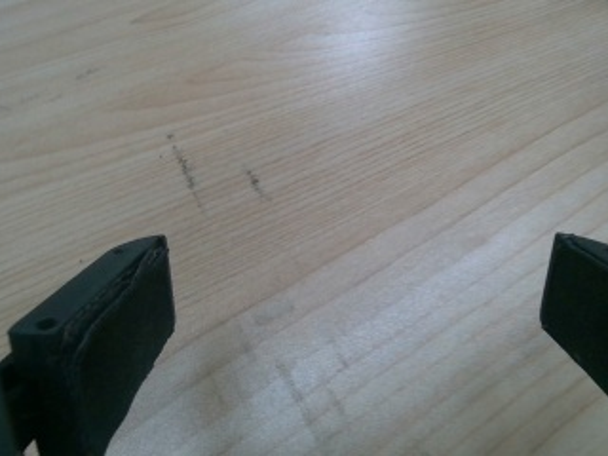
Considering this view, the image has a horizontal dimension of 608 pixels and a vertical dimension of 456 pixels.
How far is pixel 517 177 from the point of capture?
14.8 centimetres

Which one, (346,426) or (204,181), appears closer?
(346,426)

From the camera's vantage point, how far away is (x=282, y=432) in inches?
4.28

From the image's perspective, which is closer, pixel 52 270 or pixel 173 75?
pixel 52 270

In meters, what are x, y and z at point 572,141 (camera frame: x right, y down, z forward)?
(0.104, -0.033, 0.156)

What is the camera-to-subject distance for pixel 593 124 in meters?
0.160

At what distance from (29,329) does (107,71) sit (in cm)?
15.9

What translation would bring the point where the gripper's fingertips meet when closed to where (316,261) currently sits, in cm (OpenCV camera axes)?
(-0.8, 0.4, 2.1)

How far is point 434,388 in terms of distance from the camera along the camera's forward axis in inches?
4.45

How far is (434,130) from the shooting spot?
16.0 cm

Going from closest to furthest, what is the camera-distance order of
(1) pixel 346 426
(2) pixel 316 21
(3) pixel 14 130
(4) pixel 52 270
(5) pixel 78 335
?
(5) pixel 78 335 < (1) pixel 346 426 < (4) pixel 52 270 < (3) pixel 14 130 < (2) pixel 316 21

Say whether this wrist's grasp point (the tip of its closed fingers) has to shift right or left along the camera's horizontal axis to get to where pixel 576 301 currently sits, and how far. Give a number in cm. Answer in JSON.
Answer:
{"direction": "right", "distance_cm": 4.4}

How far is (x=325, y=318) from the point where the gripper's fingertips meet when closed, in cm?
2.5

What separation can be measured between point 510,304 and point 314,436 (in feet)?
0.229

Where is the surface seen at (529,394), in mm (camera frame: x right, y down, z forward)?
(62, 46, 111)

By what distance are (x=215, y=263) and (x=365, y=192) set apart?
0.057 m

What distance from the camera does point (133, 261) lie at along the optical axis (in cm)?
7.8

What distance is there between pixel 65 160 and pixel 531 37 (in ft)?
0.685

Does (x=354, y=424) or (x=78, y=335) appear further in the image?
(x=354, y=424)

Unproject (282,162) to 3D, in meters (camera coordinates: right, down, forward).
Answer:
(-0.008, -0.025, 0.155)

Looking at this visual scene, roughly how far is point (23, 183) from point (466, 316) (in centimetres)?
16.2

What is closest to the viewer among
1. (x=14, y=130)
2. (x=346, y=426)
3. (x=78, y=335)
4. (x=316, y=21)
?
(x=78, y=335)

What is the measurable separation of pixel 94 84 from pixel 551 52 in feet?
0.669

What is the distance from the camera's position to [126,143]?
0.529ft

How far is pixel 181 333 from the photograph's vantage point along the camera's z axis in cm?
12.3

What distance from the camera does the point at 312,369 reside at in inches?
4.59

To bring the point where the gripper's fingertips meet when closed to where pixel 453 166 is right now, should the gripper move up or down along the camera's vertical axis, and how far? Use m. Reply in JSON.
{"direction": "up", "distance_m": 0.029}
